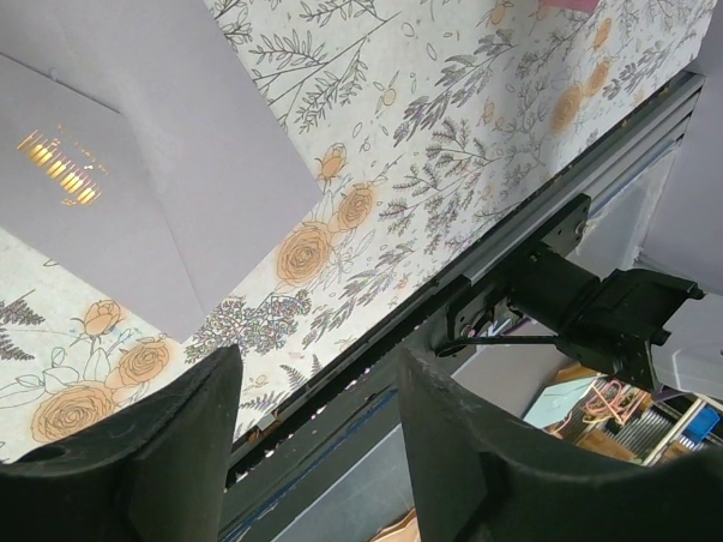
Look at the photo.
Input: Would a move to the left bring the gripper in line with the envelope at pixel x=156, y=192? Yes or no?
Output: yes
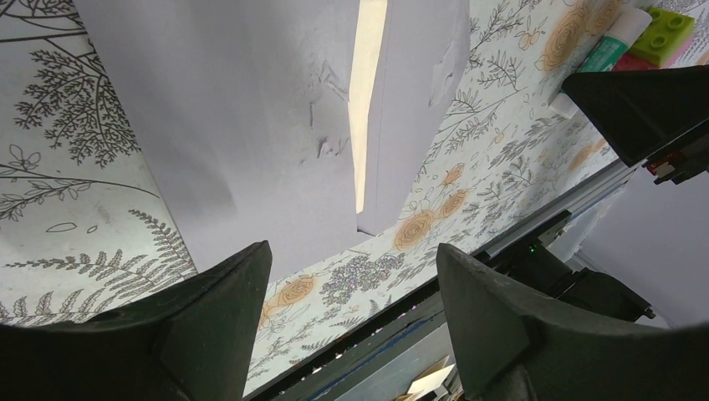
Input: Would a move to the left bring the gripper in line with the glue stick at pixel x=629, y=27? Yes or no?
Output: no
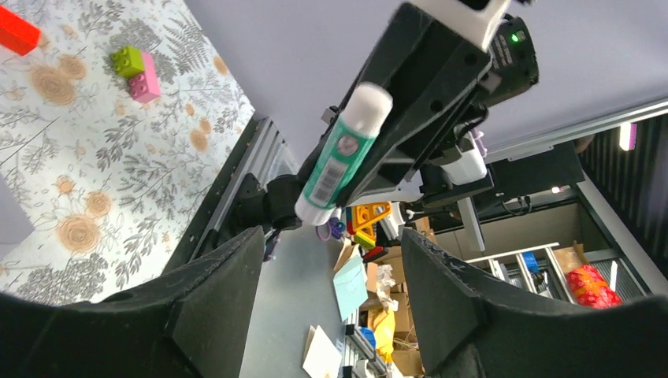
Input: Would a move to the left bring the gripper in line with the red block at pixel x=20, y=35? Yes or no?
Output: yes
